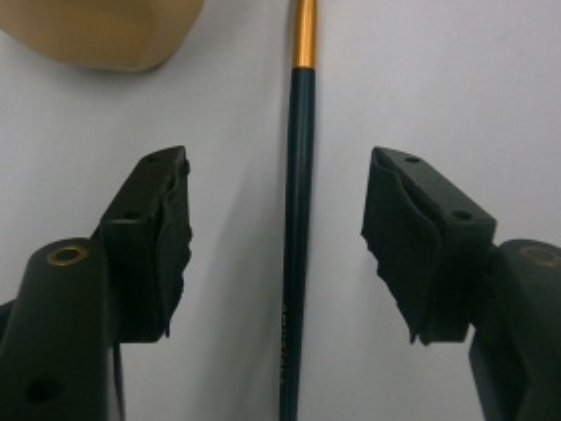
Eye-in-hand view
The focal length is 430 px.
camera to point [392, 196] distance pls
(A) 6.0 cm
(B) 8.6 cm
B
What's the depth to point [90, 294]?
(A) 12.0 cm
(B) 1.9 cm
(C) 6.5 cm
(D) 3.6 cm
C
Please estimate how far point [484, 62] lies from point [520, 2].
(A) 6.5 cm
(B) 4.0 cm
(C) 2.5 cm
C
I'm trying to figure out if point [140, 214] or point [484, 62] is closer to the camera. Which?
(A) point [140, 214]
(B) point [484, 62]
A
